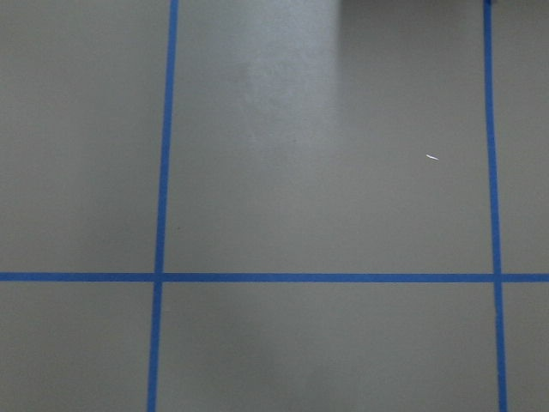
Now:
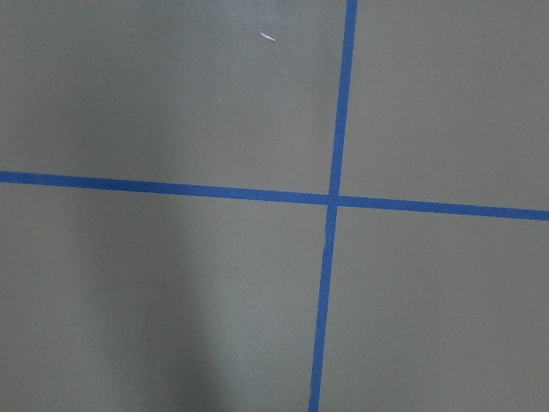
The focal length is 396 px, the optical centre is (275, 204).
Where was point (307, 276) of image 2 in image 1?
[485, 344]
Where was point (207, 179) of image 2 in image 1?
[396, 268]
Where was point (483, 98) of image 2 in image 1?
out of view
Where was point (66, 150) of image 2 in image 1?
[289, 253]
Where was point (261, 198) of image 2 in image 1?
[440, 280]
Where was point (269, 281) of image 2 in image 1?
[455, 350]
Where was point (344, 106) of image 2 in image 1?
[495, 203]
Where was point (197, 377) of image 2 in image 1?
out of view
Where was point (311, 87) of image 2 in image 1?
[468, 190]
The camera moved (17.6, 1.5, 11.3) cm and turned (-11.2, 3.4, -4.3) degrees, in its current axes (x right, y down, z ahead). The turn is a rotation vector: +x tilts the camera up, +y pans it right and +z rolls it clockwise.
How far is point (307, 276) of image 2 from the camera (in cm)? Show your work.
Match in image 1: (485, 344)
Lens distortion: small
Corrected for the turn = (485, 344) rotated by (11.2, -3.4, 4.3) degrees = (439, 272)
Shift in x = 439 - 307 = 132 px
Pixels from centre = 439 - 275 = 164 px
Depth = (focal length · move right - pixels from centre · move ahead) / shift = (396 · 17.6 - 164 · 11.3) / 132 = (6969.6 - 1853.2) / 132 = 5116.4 / 132 = 38.8 cm
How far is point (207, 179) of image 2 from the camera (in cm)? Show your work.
Match in image 1: (396, 268)
Lens distortion: small
Corrected for the turn = (396, 268) rotated by (11.2, -3.4, 4.3) degrees = (367, 197)
Shift in x = 367 - 207 = 160 px
Pixels from centre = 367 - 275 = 92 px
Depth = (focal length · move right - pixels from centre · move ahead) / shift = (396 · 17.6 - 92 · 11.3) / 160 = (6969.6 - 1039.6) / 160 = 5930 / 160 = 37.1 cm
